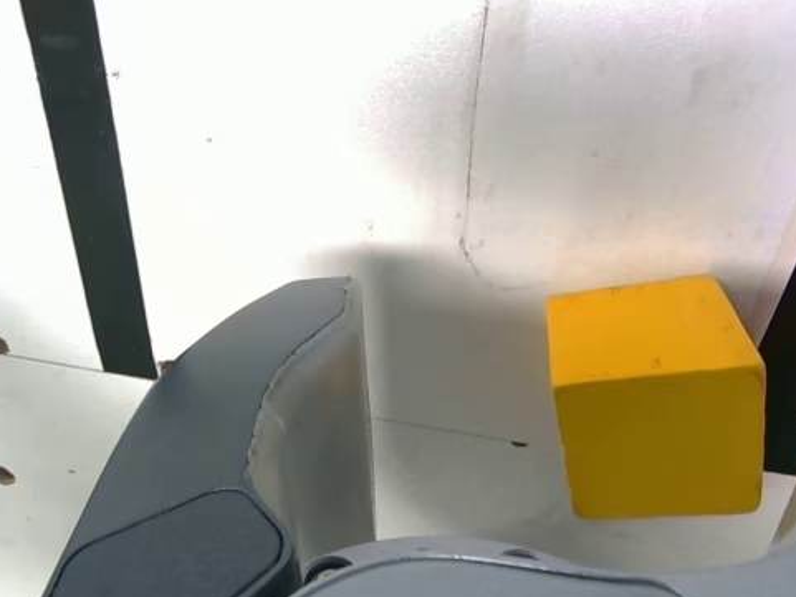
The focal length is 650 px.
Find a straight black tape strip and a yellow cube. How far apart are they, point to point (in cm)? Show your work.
Straight black tape strip: at (78, 161), depth: about 17.5 cm
Yellow cube: at (656, 394), depth: about 13.2 cm
Gap in the image plane: about 15.0 cm
Depth gap = 17.5 - 13.2 = 4.3 cm
Total distance = sqrt(gap in the image plane^2 + depth gap^2) = sqrt(15.0^2 + 4.3^2) = 15.6 cm
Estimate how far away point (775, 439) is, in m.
0.176
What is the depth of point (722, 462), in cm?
13.7
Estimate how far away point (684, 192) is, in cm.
14.7
